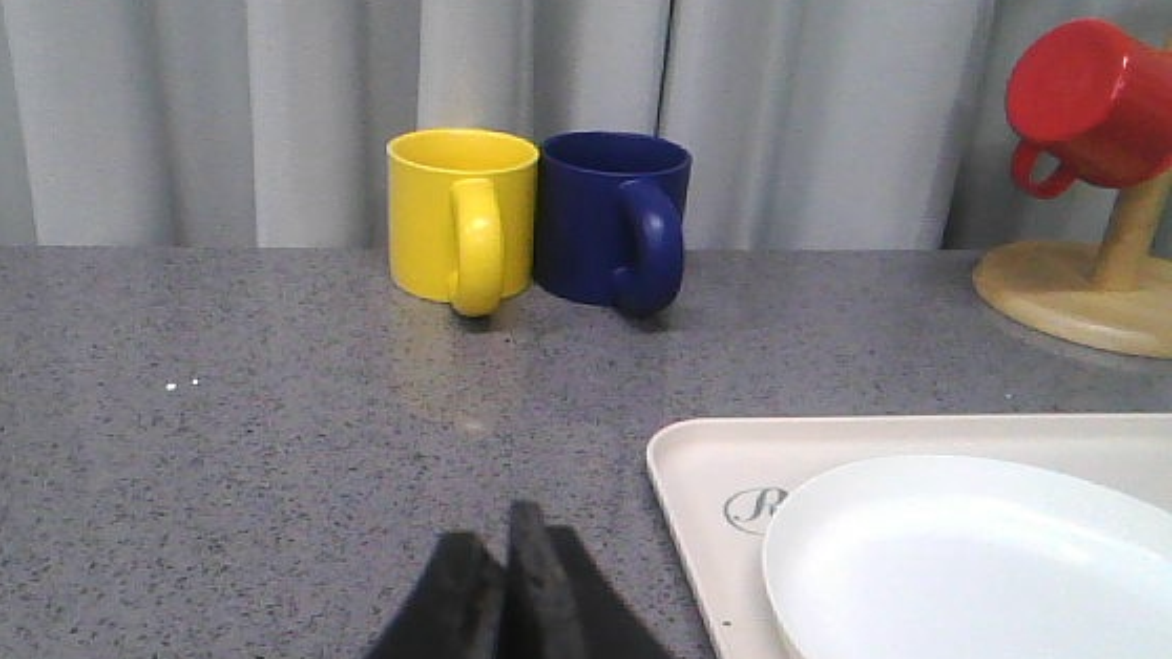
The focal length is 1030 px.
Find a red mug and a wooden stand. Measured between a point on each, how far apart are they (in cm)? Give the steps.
Red mug: at (1091, 89), depth ≈ 51.2 cm
Wooden stand: at (1095, 294), depth ≈ 61.3 cm
Difference in the image plane ≈ 11.2 cm
Depth difference = 61.3 - 51.2 = 10.1 cm
Straight-line distance = sqrt(difference in the image plane^2 + depth difference^2) = sqrt(11.2^2 + 10.1^2) = 15.1 cm
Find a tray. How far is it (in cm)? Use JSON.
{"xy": [721, 473], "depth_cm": 44.8}
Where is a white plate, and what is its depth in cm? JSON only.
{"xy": [973, 607], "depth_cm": 37.4}
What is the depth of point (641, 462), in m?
0.456
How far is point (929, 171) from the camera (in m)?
0.674
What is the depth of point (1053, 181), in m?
0.570
